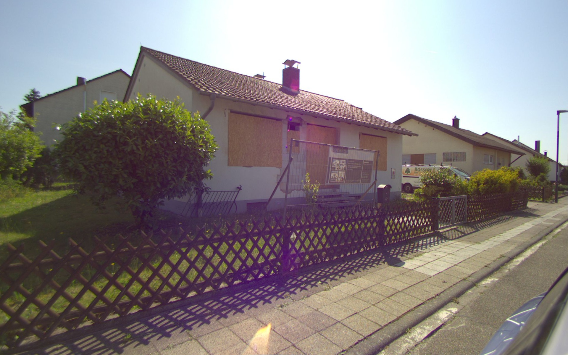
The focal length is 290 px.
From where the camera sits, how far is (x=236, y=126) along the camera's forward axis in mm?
9081

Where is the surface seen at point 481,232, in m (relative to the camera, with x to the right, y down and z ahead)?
(5.13, 1.43, 7.47)

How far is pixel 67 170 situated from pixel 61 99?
82.3 feet

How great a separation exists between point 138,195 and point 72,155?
1300mm

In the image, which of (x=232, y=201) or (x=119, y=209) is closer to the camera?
(x=119, y=209)

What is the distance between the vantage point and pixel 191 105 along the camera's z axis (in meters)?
8.17

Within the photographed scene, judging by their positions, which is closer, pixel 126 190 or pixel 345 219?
pixel 126 190

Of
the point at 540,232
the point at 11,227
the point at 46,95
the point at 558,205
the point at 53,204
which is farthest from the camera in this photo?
the point at 46,95

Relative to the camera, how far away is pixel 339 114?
11.6m

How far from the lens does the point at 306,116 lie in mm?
10971

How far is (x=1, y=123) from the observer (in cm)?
711

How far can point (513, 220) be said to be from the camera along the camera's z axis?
9.55m

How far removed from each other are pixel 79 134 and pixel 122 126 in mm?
679

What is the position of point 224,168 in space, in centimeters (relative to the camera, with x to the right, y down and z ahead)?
(-167, -16, 883)

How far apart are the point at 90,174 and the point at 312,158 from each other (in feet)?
26.9

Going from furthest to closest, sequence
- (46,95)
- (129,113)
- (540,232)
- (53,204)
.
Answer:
(46,95) → (53,204) → (540,232) → (129,113)

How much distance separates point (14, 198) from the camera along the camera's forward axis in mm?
11213

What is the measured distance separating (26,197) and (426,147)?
26965 millimetres

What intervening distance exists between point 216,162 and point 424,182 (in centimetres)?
726

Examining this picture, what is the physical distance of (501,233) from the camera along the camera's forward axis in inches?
289

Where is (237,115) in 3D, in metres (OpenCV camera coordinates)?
(-1.33, -1.73, 9.07)

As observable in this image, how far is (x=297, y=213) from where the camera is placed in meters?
8.45
